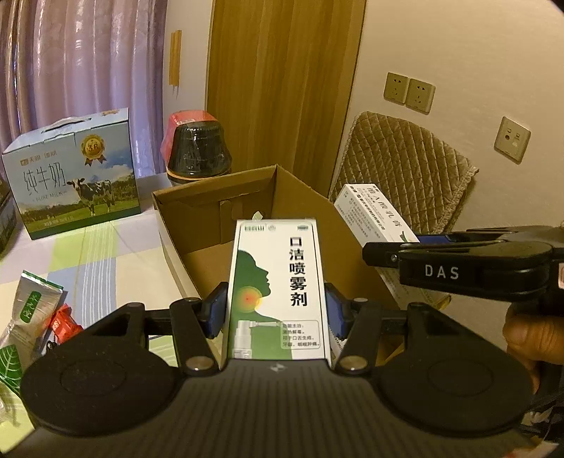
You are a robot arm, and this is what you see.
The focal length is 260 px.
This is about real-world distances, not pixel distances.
| dist the spot at pixel (x=449, y=259) to the spot at pixel (x=329, y=77) | 80.7 cm |
| measured distance the spot at pixel (x=321, y=101) to the spot at pixel (x=158, y=193) | 64.6 cm |
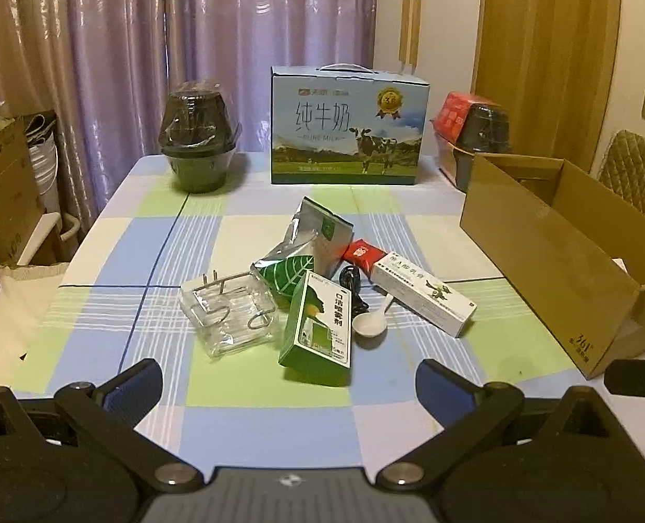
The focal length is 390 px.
| dist the spot at pixel (x=112, y=363) to the spot at pixel (x=400, y=326) | 30.8 cm |
| measured distance the spot at pixel (x=51, y=130) to the spot at pixel (x=369, y=521) | 168.4 cm |
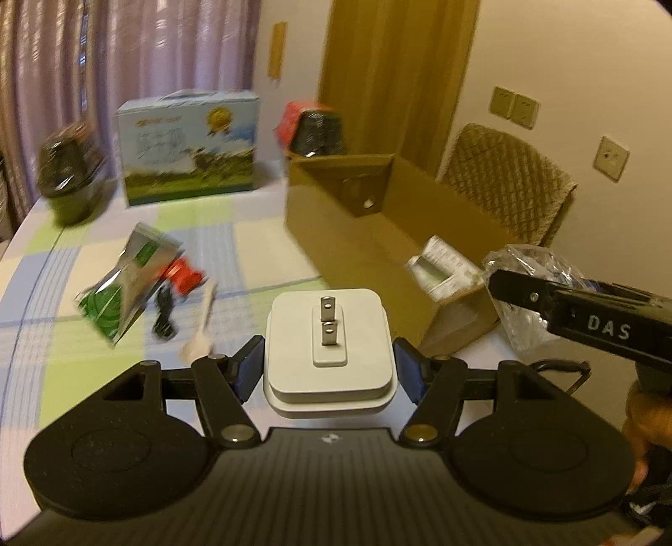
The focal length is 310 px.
| dist the spot at pixel (x=285, y=124) to the spot at pixel (x=320, y=15) | 36.0 cm |
| measured distance the spot at pixel (x=172, y=239) to the spot at pixel (x=110, y=259) | 11.5 cm |
